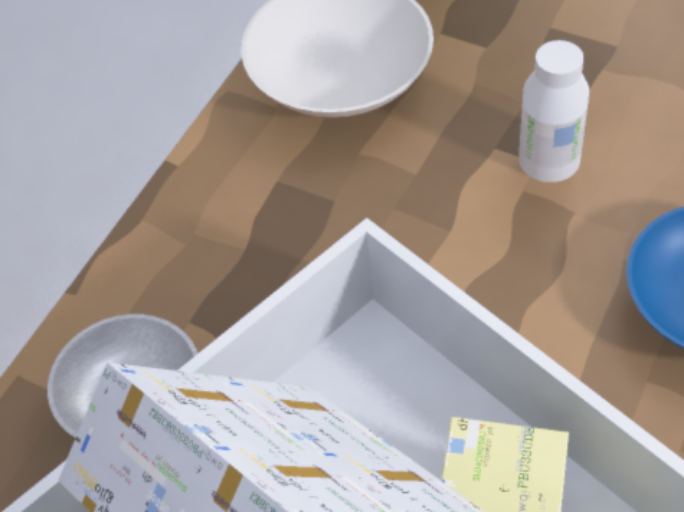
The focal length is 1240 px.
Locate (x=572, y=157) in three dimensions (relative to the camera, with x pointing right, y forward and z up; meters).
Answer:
(0.157, 0.846, 0.067)

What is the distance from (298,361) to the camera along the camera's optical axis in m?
0.78

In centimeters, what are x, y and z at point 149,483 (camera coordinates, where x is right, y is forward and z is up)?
(-8.5, 53.9, -10.0)

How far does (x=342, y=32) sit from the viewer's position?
0.96 m

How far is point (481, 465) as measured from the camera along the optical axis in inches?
25.69

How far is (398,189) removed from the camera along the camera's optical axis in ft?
2.85

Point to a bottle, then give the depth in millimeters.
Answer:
(553, 114), 807 millimeters

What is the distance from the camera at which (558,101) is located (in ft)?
2.63

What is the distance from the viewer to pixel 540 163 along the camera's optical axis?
2.781ft

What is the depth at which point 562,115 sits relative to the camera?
31.79 inches

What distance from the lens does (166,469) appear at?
0.53m
